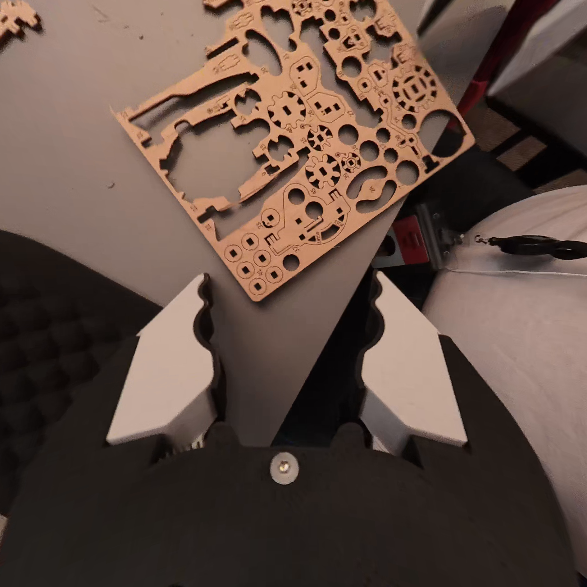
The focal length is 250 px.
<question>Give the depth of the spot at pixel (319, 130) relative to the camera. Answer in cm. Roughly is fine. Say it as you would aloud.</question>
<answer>Sixteen centimetres.</answer>
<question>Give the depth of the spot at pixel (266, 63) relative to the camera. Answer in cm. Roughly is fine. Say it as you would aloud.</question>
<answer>Fifteen centimetres.</answer>
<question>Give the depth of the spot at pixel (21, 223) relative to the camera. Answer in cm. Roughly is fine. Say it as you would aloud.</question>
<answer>Fourteen centimetres.</answer>
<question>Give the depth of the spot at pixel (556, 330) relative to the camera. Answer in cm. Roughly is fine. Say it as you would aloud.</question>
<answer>Seventeen centimetres.</answer>
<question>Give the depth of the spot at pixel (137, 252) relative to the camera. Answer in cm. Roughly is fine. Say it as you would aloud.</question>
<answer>Fifteen centimetres.</answer>
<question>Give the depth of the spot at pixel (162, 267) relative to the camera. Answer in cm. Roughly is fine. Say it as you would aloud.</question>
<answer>Fifteen centimetres.</answer>
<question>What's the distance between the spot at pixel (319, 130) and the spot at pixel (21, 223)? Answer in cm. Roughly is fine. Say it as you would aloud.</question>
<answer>Eighteen centimetres.</answer>
